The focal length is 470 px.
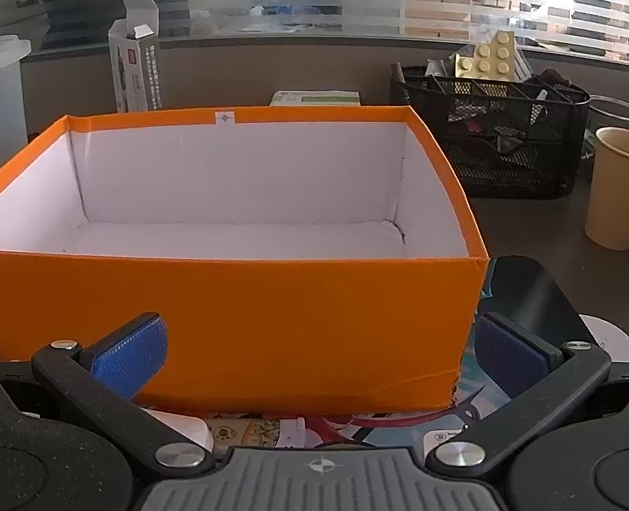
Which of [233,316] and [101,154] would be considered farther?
[101,154]

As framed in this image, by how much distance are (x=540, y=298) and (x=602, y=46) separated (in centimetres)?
35.2

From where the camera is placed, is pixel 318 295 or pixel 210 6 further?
pixel 210 6

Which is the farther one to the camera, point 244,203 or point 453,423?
point 244,203

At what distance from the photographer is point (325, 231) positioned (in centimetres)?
39.4

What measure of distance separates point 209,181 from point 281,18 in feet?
0.711

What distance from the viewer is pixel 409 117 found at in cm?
33.9

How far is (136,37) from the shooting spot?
406 mm

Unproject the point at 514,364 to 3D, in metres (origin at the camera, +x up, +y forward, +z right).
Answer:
(-0.027, 0.104, 0.047)

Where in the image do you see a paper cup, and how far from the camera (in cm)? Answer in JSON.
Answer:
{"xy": [622, 187], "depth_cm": 33.3}

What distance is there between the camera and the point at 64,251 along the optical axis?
0.360m

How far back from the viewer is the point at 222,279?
0.191m

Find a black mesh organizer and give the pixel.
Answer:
(496, 143)

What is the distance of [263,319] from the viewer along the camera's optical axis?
0.203m

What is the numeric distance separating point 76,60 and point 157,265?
17.23 inches

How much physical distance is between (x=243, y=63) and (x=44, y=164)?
254 millimetres

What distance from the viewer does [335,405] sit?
0.775 feet

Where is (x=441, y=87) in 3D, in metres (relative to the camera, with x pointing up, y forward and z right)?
(0.153, 0.408, 0.118)

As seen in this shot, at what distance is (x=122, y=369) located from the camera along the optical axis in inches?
3.98
